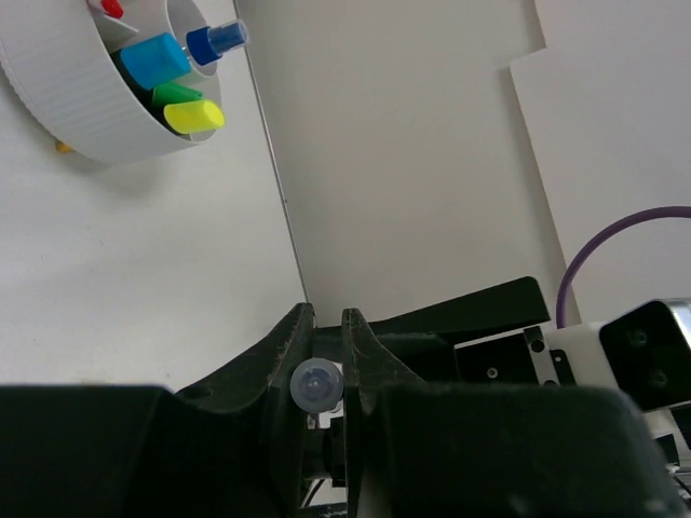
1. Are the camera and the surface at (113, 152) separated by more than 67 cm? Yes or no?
No
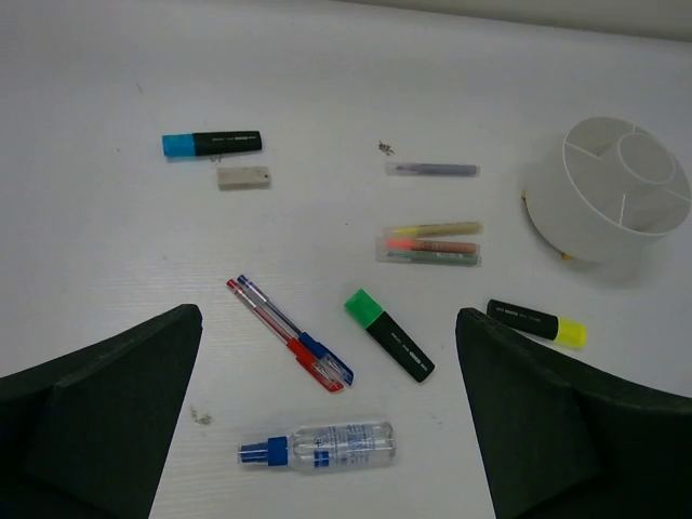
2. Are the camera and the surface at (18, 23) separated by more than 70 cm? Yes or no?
No
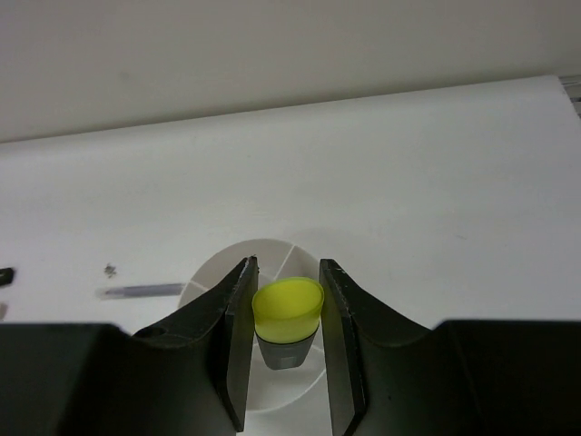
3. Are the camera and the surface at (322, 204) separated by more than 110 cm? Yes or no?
No
